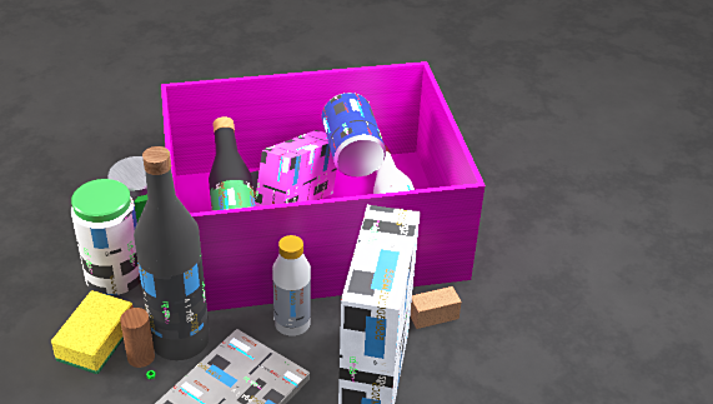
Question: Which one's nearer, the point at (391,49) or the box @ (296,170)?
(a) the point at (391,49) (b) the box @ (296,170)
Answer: b

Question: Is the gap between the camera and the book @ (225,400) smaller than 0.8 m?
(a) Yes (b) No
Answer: b

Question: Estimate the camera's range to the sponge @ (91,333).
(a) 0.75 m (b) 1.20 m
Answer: b

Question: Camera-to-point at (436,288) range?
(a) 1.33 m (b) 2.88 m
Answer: a

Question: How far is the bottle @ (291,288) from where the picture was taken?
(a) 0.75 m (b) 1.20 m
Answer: b

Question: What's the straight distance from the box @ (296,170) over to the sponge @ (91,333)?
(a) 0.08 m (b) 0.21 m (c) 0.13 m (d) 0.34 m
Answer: d

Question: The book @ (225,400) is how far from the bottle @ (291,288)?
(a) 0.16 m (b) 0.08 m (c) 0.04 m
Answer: a

